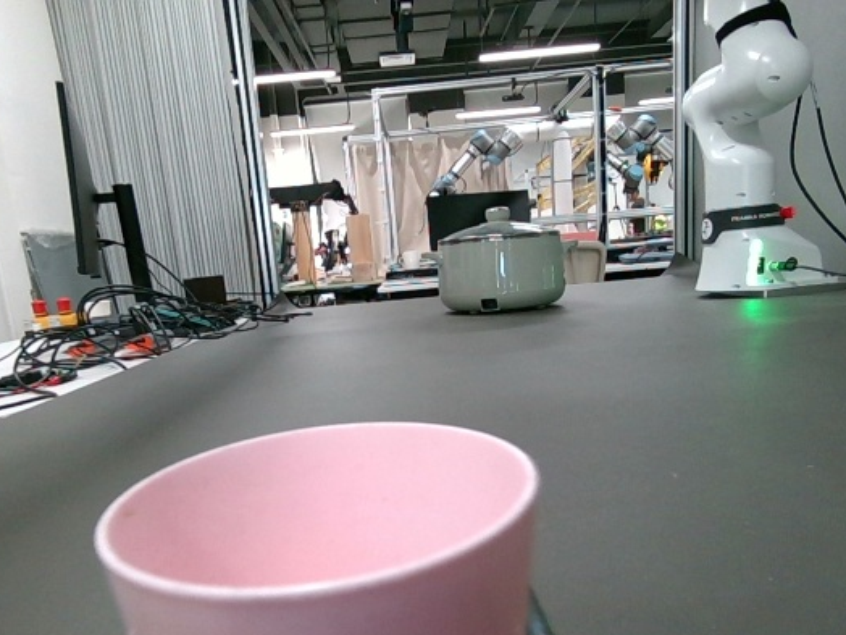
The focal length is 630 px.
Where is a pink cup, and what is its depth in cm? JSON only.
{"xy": [325, 626], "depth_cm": 8.6}
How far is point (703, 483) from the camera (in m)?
0.301
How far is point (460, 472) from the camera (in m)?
0.136
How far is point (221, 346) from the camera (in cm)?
106.2
